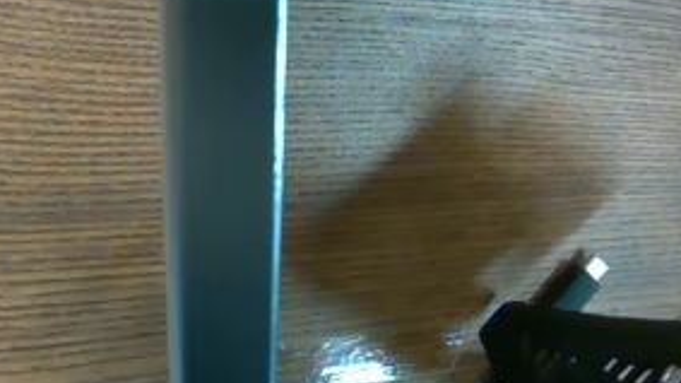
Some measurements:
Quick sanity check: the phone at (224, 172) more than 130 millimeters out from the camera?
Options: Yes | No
No
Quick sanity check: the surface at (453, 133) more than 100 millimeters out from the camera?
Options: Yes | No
Yes
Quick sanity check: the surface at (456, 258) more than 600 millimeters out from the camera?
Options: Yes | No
No
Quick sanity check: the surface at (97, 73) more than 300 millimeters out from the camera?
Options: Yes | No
No
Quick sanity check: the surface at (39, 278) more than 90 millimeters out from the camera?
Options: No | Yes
Yes
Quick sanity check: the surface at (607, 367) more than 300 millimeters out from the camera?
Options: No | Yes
No
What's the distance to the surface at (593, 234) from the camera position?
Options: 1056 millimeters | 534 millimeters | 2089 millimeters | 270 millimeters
270 millimeters
